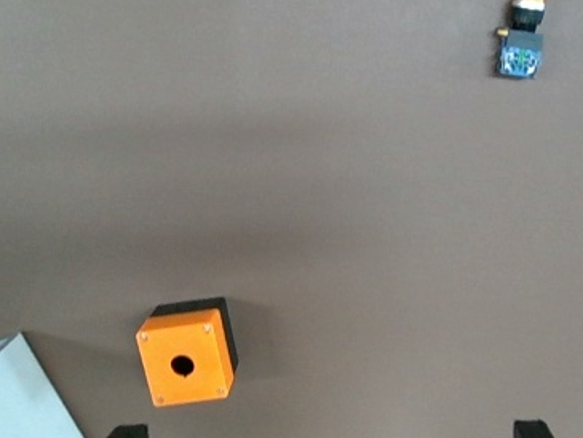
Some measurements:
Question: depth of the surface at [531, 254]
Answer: That's 60.1 cm.

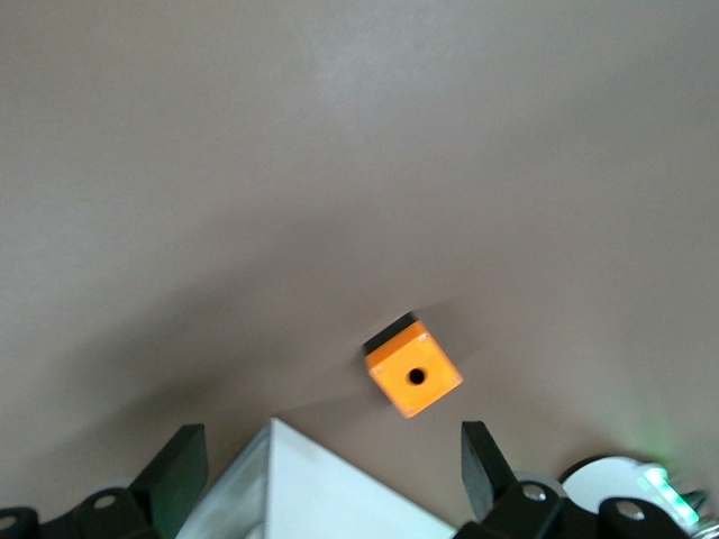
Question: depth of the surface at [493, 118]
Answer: That's 46.5 cm.

